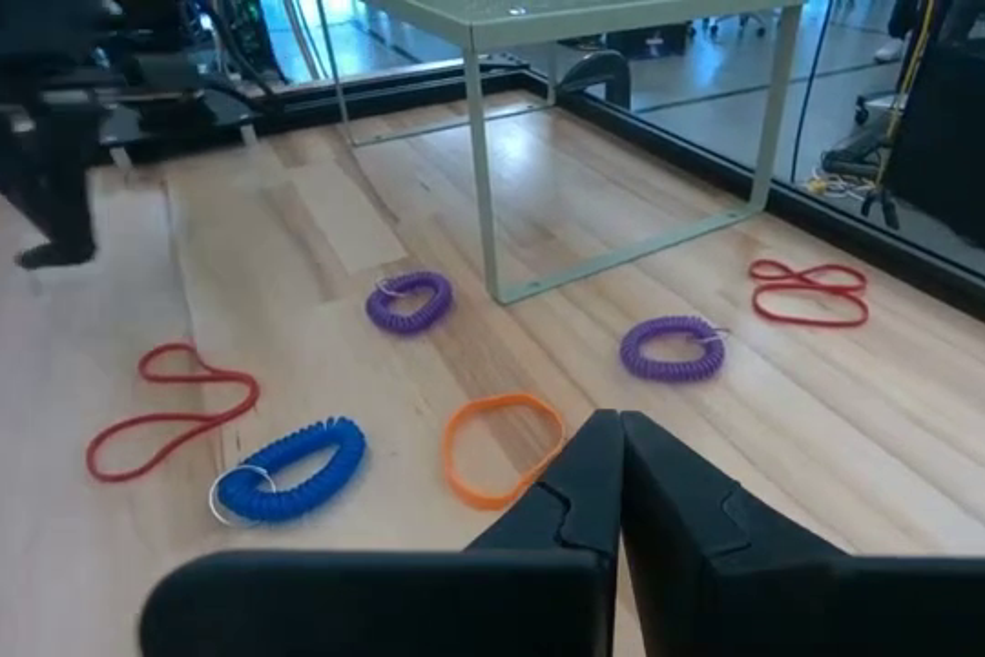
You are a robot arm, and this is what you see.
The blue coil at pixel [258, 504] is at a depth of 0.230 meters.
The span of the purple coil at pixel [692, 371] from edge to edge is 0.053 meters.
